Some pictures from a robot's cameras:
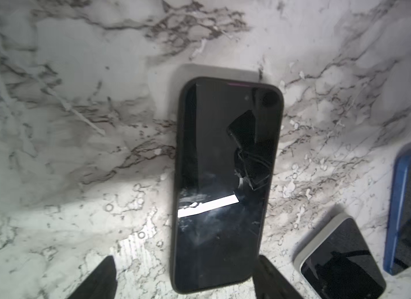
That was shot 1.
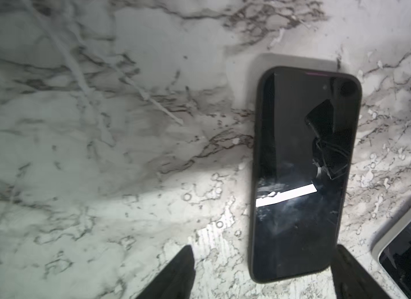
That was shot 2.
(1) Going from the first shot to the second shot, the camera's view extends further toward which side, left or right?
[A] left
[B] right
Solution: A
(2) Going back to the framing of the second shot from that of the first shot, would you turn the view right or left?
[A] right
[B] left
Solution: B
